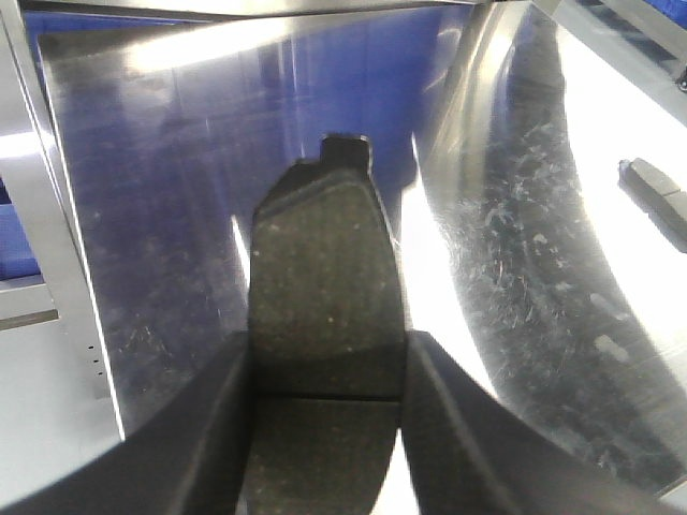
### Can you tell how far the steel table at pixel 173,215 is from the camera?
approximately 38.7cm

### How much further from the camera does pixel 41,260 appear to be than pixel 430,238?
approximately 29.3cm

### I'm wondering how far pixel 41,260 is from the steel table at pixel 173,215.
approximately 41.7cm

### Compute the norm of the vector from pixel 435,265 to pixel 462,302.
approximately 3.4cm

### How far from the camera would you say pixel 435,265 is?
approximately 39.4cm

